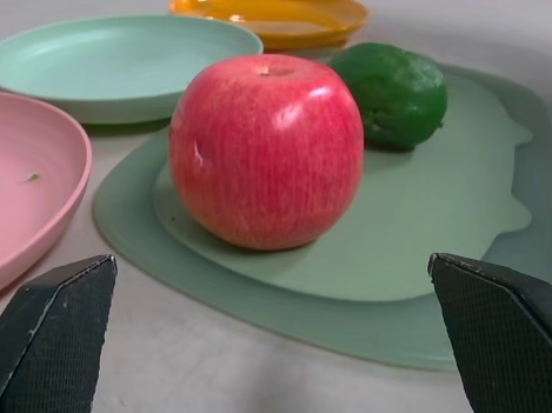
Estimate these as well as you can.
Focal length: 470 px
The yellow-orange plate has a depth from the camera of 0.491 m.
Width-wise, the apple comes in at 0.073 m.
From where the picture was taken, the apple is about 0.154 m away.
